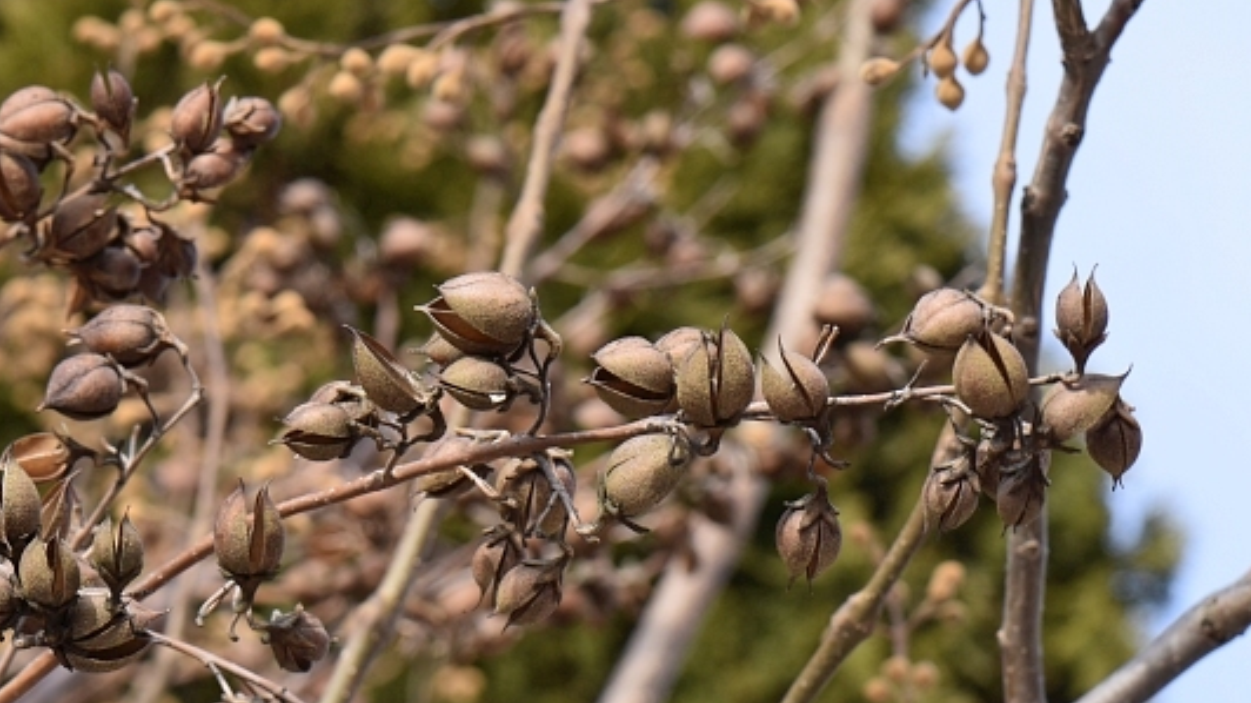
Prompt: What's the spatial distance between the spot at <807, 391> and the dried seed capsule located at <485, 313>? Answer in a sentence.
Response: I get 10.0 cm.

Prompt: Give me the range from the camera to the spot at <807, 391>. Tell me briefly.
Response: Approximately 77.6 cm.

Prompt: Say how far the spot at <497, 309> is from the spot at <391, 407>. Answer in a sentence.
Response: I'd say 4.5 cm.

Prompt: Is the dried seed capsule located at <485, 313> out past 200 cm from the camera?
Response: No.

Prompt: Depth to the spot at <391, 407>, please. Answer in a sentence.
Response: It's roughly 79.9 cm from the lens.

